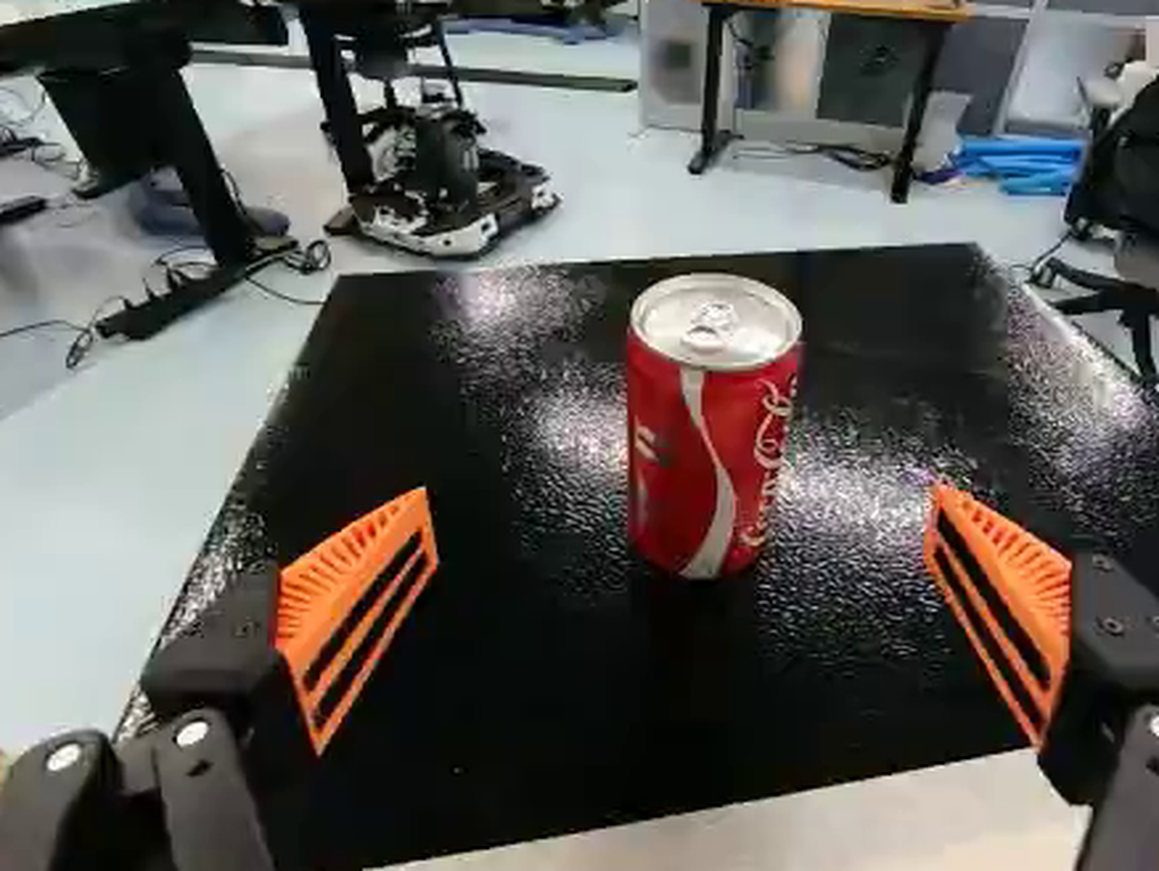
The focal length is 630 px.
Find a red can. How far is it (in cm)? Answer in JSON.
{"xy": [710, 435], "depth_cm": 20.1}
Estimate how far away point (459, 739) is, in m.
0.196
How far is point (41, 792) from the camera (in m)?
0.093
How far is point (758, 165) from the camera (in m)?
2.908
